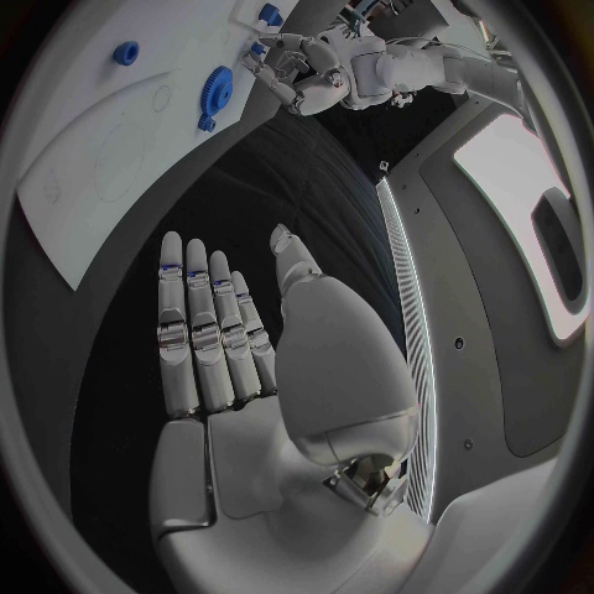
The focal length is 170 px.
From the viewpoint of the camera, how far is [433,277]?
138.9 cm

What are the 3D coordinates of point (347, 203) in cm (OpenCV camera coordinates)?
(52.5, -71.1, 144.7)

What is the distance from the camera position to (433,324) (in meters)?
1.28

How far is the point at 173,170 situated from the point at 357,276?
1.18 m

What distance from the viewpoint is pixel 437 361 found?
1137 mm

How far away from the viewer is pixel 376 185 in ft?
8.74

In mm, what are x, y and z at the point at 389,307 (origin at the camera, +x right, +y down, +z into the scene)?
(942, 89, 1452)

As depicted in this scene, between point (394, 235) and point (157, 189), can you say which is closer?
point (157, 189)

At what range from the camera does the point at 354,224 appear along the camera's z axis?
4.623ft

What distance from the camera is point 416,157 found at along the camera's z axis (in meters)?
1.89

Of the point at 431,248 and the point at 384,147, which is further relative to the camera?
the point at 384,147

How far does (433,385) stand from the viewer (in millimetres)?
1088

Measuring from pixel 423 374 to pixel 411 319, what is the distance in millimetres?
507

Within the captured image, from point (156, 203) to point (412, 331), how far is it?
2.00 m

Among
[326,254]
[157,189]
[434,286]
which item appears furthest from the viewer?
[434,286]

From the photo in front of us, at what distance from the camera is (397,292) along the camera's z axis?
1.75 metres

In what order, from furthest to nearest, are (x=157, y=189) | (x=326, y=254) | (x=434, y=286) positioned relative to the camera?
1. (x=434, y=286)
2. (x=326, y=254)
3. (x=157, y=189)

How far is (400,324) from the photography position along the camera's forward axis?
1565mm

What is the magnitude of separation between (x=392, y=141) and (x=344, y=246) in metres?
2.35

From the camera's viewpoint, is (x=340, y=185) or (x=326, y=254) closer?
(x=326, y=254)

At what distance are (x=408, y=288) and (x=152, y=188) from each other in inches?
84.84

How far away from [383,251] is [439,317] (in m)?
0.87

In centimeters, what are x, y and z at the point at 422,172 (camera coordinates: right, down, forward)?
(192.6, -146.5, 173.9)
